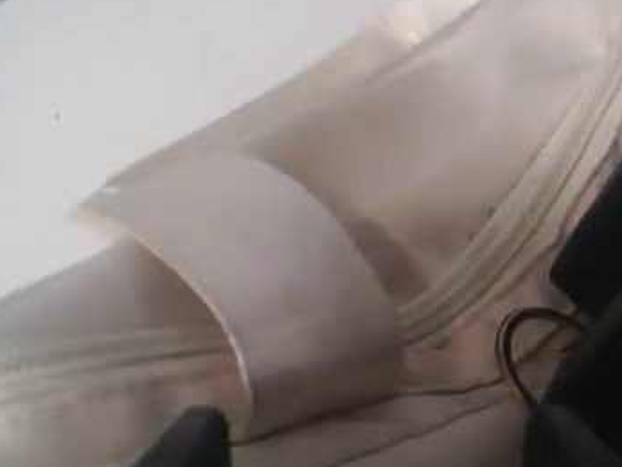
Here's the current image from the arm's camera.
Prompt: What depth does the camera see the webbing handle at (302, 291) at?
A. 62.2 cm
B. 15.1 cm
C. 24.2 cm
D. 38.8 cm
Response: B

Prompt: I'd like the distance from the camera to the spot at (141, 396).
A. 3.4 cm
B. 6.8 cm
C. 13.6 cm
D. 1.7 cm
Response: C

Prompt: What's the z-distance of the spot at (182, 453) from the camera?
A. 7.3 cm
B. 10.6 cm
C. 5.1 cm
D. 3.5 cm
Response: B

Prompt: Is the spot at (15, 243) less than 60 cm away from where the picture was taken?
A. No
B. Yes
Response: B

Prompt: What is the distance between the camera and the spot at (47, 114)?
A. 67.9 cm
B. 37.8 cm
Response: B

